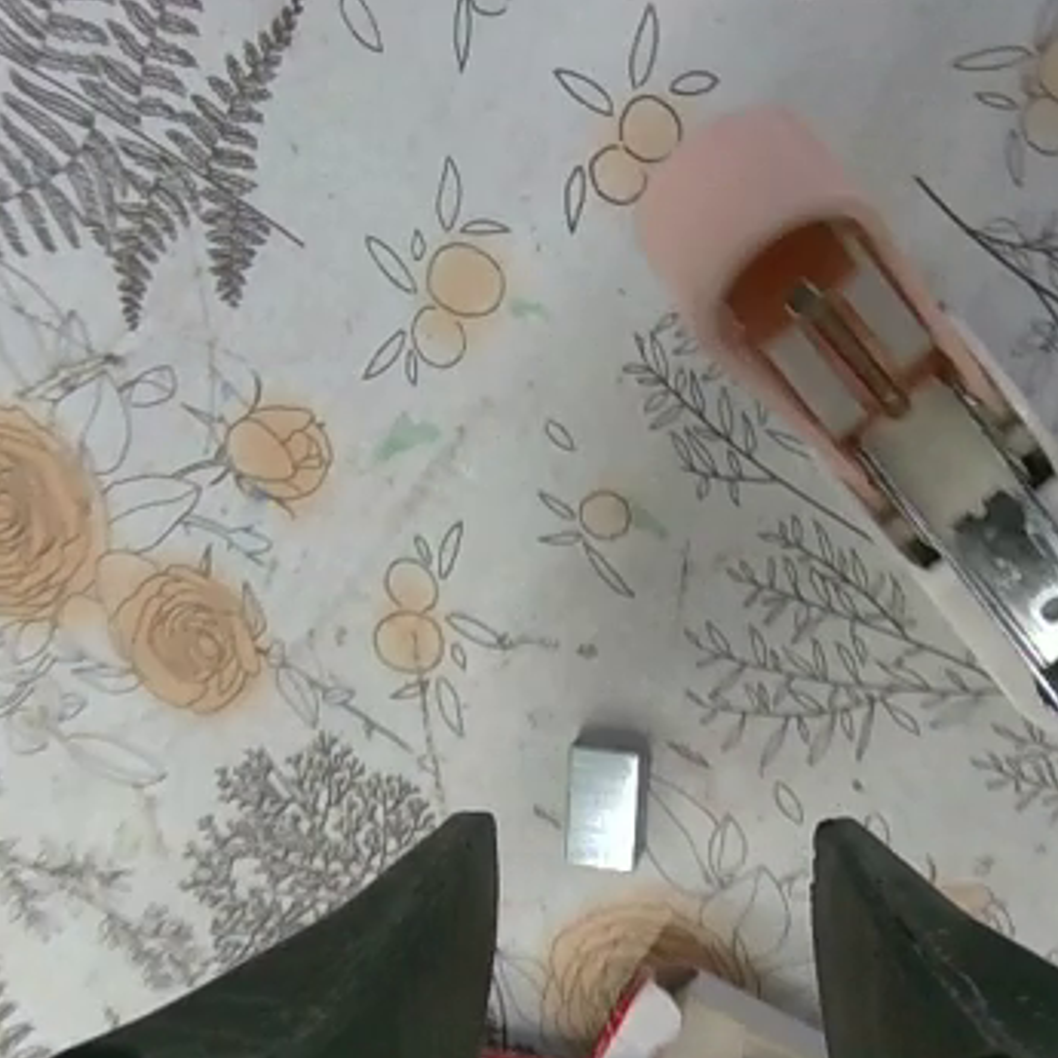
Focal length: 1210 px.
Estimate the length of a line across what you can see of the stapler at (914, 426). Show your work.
Physical span ≈ 2.5 cm
Opposite edges: (843, 483), (995, 363)
Span in the image = √((995 - 843)² + (483 - 363)²) = 194 px
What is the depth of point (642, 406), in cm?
19.1
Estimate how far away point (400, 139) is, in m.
0.187
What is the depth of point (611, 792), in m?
0.208
